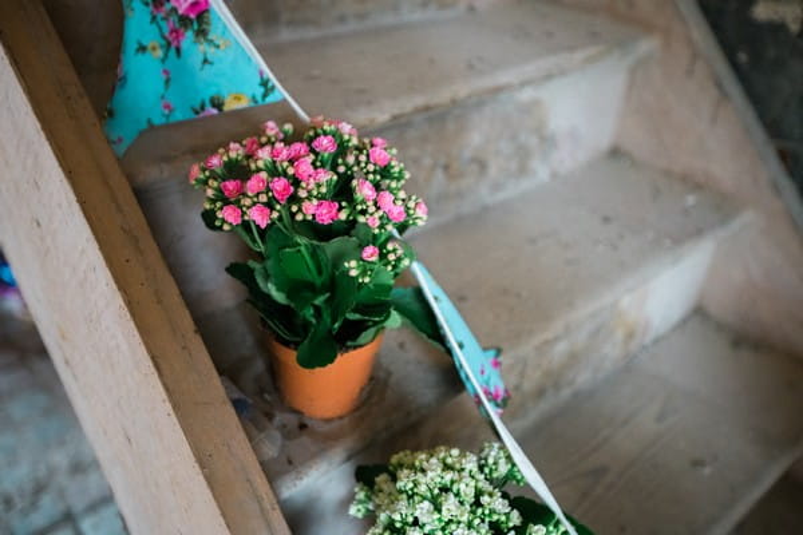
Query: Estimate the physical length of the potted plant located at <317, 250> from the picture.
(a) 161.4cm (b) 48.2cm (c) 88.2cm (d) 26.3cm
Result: d
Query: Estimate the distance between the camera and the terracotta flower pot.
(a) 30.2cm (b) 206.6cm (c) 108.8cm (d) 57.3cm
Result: c
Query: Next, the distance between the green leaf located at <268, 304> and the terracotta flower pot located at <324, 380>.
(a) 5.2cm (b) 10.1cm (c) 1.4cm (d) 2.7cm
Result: b
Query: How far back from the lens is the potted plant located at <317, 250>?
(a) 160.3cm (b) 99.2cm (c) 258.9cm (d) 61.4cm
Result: b
